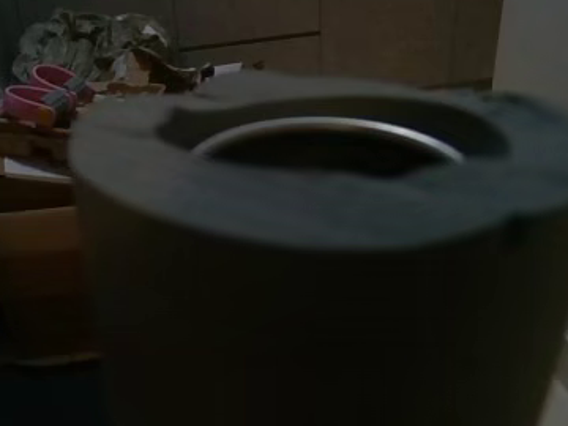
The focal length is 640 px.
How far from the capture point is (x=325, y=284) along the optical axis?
0.196 ft

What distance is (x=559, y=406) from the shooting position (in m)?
1.05

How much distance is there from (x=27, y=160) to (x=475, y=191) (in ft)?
3.66

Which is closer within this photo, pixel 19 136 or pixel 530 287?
pixel 530 287

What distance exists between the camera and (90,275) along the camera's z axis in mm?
69

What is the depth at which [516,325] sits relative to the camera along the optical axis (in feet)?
0.26

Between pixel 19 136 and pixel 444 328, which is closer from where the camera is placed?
pixel 444 328

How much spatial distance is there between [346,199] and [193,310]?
0.74 inches

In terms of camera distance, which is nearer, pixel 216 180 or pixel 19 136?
pixel 216 180

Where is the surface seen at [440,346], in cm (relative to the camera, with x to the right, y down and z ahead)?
(1.7, 1.4, 7.0)

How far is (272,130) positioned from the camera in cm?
9.1

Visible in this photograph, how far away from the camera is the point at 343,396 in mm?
65

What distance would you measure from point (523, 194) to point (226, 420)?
0.127ft

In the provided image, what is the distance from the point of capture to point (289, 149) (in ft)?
0.30

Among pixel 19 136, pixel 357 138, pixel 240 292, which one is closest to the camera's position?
pixel 240 292

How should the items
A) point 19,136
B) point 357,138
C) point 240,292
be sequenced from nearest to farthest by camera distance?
point 240,292 < point 357,138 < point 19,136

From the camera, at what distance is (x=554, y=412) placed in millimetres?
1042

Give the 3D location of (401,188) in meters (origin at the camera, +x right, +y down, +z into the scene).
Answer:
(0.012, -0.003, 0.068)

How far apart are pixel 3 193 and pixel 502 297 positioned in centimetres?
109.1

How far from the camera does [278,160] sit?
0.302 ft

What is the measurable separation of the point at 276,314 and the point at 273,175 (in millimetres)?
15

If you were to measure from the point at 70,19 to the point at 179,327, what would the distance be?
1.62 m

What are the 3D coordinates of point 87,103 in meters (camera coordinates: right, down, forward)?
(-0.374, -0.209, 1.188)
